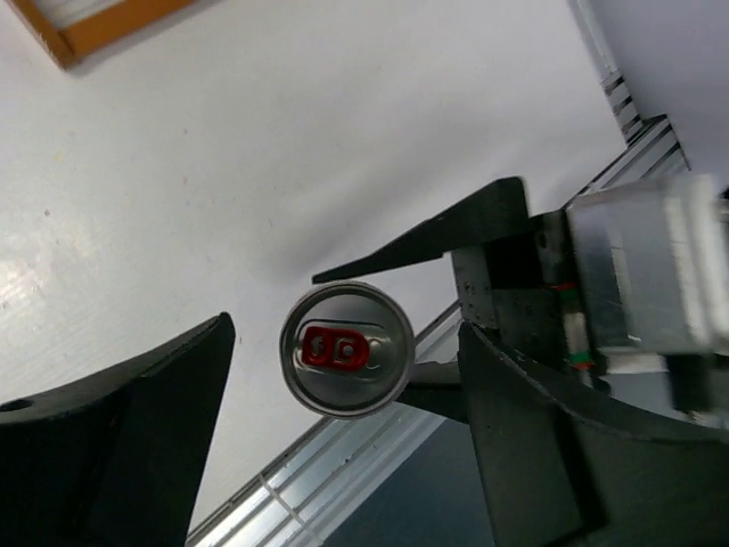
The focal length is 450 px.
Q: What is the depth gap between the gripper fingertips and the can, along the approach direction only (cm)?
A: Approx. 0.7 centimetres
